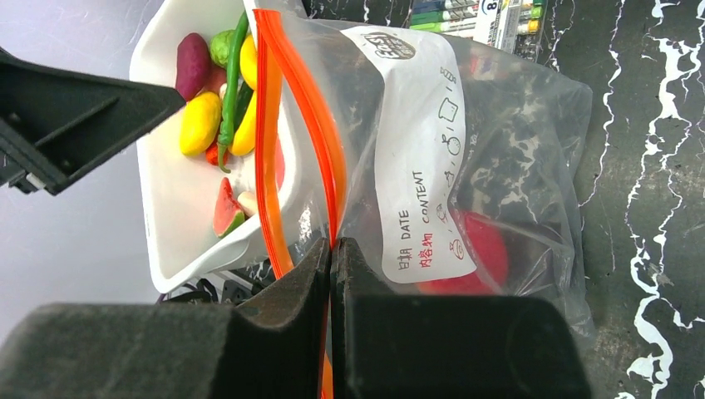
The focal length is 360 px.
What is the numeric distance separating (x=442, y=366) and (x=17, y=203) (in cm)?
75.1

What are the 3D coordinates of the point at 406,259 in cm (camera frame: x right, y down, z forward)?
(2.6, 2.7, 17.5)

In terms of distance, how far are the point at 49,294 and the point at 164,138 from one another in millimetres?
342

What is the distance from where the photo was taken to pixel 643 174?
0.275m

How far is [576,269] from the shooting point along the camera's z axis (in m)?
0.297

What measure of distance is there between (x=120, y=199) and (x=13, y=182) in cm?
54.5

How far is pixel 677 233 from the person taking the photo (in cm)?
26.0

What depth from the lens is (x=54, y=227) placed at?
60.1cm

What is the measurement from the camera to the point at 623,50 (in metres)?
0.289

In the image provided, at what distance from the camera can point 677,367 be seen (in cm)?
25.5

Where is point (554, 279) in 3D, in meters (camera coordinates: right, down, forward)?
(0.170, 0.065, 0.303)

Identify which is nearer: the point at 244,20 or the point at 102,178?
the point at 244,20

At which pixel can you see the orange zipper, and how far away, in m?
(330,179), 0.130 m

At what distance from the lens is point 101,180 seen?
0.639 meters

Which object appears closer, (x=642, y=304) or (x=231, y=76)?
(x=642, y=304)

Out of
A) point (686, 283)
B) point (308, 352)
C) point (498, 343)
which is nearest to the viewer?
point (498, 343)

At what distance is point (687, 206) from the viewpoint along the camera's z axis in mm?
258

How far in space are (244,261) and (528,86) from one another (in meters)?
0.387
